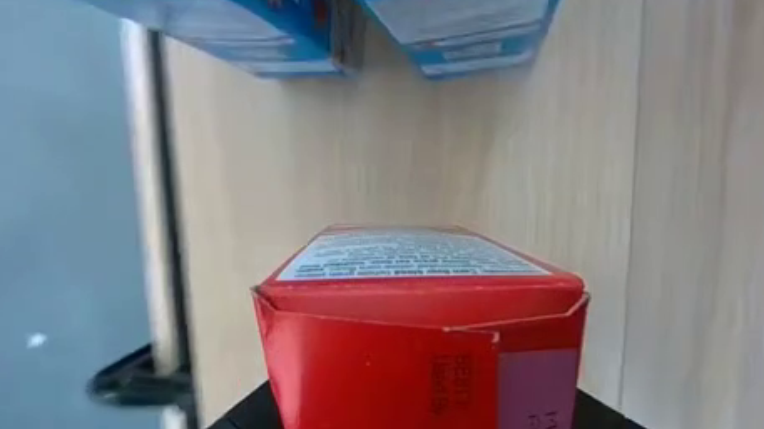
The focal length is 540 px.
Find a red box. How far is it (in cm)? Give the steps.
Pixel: (422, 323)
Edge pixels: (278, 403), (572, 403)
Apparent size = 572 - 278 = 294 px
Real size: about 3.6 cm
Distance from the camera = focal length * real size / apparent size = 540 * 3.6 / 294 = 6.6 cm
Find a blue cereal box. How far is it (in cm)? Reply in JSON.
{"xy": [467, 25], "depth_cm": 14.2}
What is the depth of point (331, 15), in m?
0.189
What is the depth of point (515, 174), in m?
0.211
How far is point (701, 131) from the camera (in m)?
0.234
